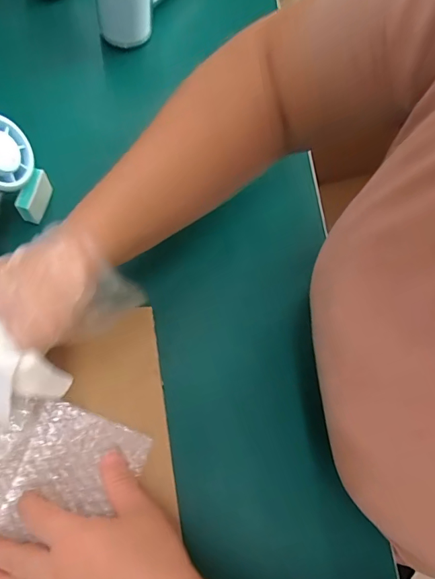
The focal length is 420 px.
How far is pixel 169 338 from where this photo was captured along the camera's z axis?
0.393 metres

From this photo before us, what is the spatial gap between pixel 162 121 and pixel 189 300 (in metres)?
0.144

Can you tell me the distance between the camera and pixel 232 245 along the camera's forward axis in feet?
1.316

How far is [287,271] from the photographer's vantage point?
16.37 inches

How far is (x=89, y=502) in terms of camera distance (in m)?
0.283

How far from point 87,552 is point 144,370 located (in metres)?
0.148

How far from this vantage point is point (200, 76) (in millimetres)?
351

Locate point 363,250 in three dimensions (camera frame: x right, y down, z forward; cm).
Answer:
(8.2, -1.6, 25.8)

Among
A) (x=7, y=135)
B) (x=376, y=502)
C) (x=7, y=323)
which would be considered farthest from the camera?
(x=7, y=135)

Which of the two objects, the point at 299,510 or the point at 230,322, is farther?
the point at 230,322

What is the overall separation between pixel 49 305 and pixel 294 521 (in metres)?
0.272

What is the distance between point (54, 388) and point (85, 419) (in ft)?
0.166

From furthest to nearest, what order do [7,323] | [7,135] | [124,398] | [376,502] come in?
[7,135] > [124,398] > [7,323] > [376,502]

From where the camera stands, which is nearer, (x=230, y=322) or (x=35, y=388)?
(x=35, y=388)

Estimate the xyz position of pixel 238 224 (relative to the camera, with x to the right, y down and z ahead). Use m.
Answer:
(0.016, -0.050, 0.397)

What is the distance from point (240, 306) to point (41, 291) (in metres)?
0.198

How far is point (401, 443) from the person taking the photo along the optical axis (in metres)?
0.217

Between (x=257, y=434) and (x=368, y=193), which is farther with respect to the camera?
(x=257, y=434)

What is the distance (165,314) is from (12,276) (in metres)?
0.152

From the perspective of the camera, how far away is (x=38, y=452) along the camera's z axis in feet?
0.971

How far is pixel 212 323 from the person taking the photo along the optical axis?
0.404 m

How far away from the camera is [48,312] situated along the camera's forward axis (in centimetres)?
26.7

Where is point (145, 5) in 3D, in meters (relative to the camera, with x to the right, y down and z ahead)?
(-0.073, -0.256, 0.467)
